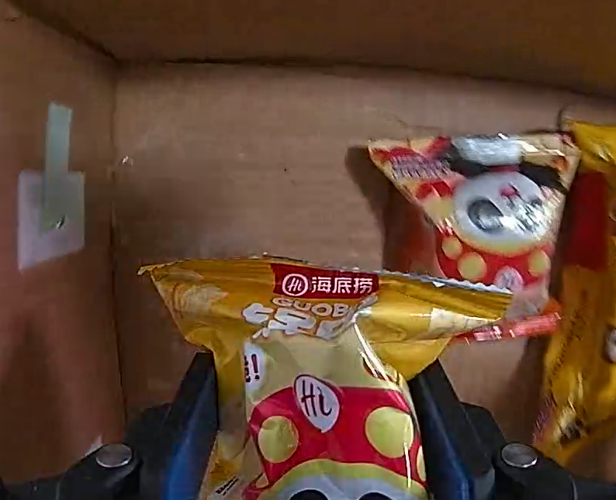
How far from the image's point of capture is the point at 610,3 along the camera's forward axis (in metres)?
0.091

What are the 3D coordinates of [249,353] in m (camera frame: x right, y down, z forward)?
(-0.012, 0.022, 0.100)

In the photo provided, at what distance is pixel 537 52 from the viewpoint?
0.459ft

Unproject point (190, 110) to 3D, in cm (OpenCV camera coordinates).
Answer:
(-4.6, -5.4, 17.8)

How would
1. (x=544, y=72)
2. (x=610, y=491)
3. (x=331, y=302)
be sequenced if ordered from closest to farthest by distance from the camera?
(x=610, y=491)
(x=331, y=302)
(x=544, y=72)

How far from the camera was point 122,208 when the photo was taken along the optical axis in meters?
0.185

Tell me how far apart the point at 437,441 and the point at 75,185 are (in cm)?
13.5

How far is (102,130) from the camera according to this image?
163 millimetres

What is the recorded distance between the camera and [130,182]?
18.3cm

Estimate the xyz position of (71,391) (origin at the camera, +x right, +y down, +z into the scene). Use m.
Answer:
(-0.085, 0.051, 0.153)

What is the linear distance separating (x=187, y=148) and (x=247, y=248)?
4.7 centimetres

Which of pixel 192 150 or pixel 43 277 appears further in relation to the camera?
pixel 192 150

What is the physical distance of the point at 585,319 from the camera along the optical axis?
0.594 ft

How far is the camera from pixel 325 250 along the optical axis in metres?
0.192

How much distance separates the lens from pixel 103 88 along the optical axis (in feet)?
0.520

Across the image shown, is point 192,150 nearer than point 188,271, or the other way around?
point 188,271

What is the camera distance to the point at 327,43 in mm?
153

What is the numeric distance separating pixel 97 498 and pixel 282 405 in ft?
0.134

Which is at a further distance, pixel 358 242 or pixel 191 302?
pixel 358 242

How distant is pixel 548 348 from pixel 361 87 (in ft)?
0.471

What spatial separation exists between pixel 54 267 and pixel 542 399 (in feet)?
0.703

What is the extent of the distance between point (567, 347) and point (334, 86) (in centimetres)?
15.2

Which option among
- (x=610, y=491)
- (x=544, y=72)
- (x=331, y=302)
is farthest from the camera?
(x=544, y=72)
